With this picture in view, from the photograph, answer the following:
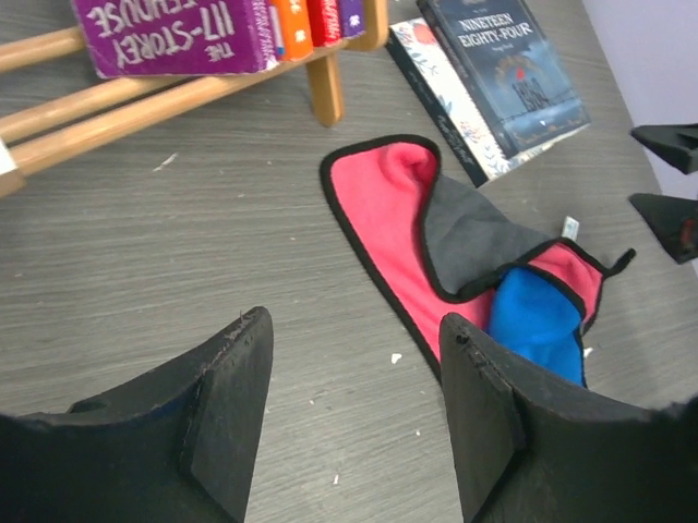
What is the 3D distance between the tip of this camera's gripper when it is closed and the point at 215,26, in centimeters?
22.1

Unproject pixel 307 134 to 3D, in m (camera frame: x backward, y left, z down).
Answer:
(-0.433, 0.038, -0.116)

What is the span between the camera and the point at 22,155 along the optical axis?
0.785 feet

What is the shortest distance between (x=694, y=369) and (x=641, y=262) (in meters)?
0.15

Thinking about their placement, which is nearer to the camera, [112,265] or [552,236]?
[112,265]

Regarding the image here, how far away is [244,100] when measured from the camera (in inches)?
16.35

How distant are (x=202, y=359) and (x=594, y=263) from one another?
53.3cm

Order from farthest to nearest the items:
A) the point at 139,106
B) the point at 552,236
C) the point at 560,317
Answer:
the point at 552,236
the point at 560,317
the point at 139,106

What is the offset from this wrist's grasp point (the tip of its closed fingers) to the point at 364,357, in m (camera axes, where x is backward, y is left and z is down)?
(-0.235, -0.012, 0.060)

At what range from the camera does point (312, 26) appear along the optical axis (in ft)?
1.01

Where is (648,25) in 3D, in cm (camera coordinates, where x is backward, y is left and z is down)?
(-68.7, -44.8, -35.3)

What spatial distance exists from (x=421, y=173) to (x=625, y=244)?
0.32 meters

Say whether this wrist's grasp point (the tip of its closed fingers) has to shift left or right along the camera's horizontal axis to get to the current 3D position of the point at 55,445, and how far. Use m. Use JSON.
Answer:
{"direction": "left", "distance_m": 0.031}

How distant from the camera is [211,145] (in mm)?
387

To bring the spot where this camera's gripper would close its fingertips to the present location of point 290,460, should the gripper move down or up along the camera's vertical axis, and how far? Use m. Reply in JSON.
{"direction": "down", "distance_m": 0.122}

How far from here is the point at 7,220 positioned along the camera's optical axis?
308 mm

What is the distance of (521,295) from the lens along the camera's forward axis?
1.401ft

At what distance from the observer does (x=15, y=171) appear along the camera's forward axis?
19.1 cm

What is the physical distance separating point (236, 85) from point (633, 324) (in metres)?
0.51

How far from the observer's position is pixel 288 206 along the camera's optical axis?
1.312ft

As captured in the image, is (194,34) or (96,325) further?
(96,325)

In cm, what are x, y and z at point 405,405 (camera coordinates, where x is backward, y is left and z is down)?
(-38.6, -4.7, 11.9)

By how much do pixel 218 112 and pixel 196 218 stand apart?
0.330ft

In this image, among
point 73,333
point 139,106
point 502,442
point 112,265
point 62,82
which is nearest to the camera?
point 502,442

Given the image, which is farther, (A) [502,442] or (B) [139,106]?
(B) [139,106]

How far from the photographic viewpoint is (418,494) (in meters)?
0.36

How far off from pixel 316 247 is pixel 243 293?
7.5 cm
